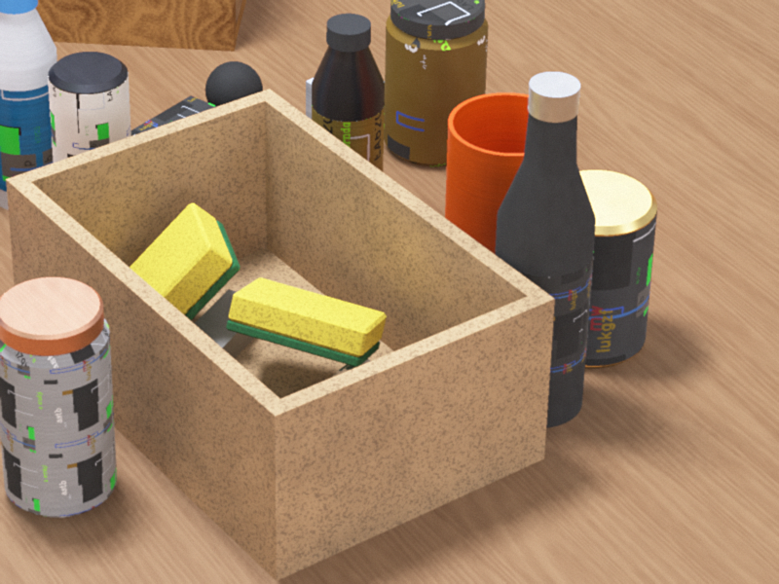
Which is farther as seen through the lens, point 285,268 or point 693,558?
point 285,268

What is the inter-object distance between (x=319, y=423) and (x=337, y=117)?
351 mm

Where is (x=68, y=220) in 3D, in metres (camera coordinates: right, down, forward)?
(-0.197, -0.044, 1.614)

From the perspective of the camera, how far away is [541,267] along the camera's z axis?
5.177 feet

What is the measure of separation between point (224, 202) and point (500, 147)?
0.19 metres

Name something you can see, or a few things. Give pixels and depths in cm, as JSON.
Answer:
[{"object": "bottle", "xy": [553, 232], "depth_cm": 156.7}]

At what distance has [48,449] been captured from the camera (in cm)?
152.9

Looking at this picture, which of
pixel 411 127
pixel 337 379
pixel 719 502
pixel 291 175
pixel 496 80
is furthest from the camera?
pixel 496 80

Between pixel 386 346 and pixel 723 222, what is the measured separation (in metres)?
0.28

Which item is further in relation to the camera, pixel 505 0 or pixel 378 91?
pixel 505 0

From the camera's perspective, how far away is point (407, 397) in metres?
1.51

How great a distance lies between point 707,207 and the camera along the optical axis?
6.111 ft

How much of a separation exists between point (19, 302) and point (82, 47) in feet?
1.83

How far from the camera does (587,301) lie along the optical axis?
1613 millimetres

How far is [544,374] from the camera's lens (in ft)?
5.19

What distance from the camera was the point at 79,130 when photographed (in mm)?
1739

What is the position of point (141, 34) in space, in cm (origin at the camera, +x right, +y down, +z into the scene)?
(-19.2, -19.9, 203.4)

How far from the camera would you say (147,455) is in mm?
1613
